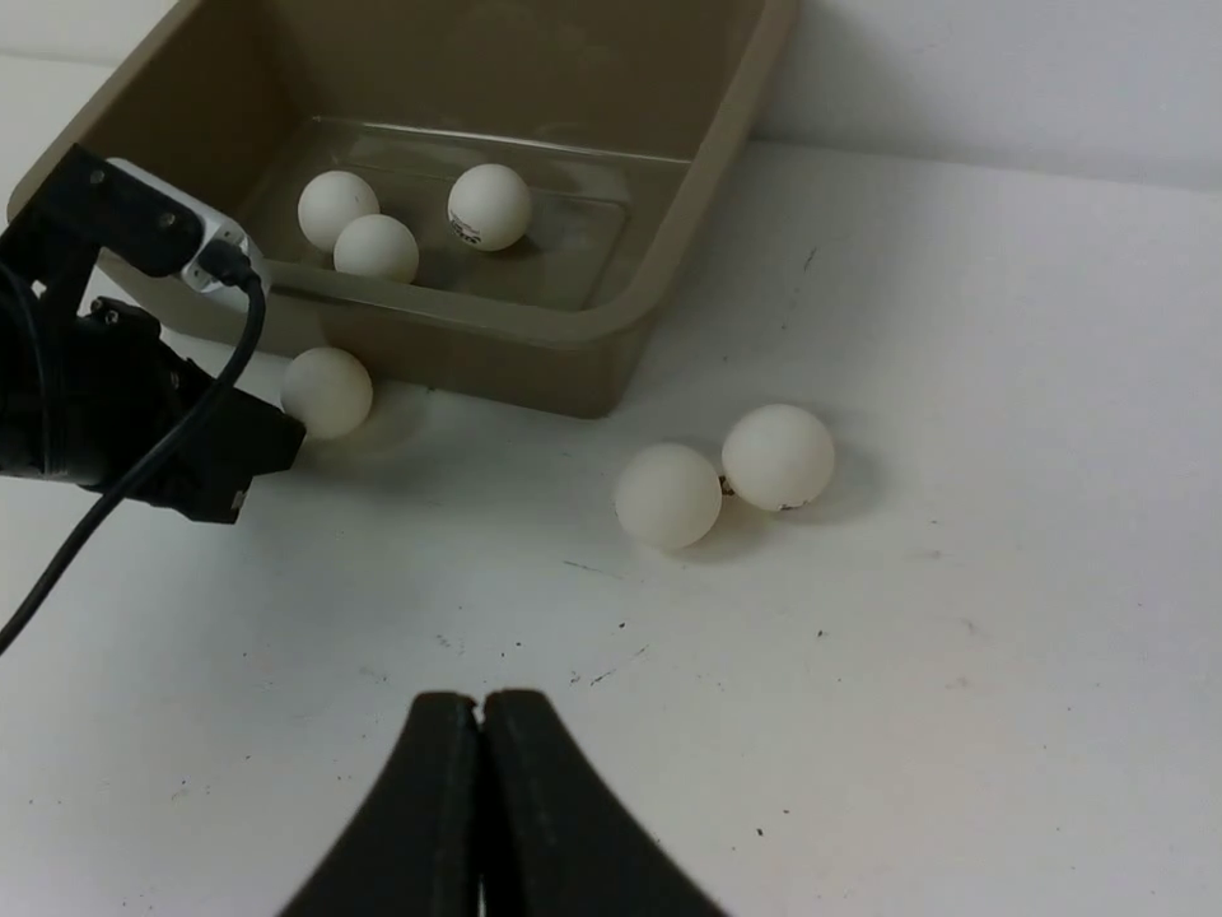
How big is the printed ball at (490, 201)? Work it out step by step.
Physical span ≈ 4.0 cm
Edges: (490, 163), (490, 251)
Span in pixels = 251 − 163 = 88 px
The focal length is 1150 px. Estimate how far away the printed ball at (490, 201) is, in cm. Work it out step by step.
Distance = focal length × physical span / span in pixels = 1150 × 4.0 / 88 = 52.3 cm
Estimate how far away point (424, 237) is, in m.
0.582
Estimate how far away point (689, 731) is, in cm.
40.5
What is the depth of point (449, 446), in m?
0.504
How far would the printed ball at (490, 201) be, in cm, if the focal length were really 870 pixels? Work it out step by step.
Distance = focal length × physical span / span in pixels = 870 × 4.0 / 88 = 39.5 cm
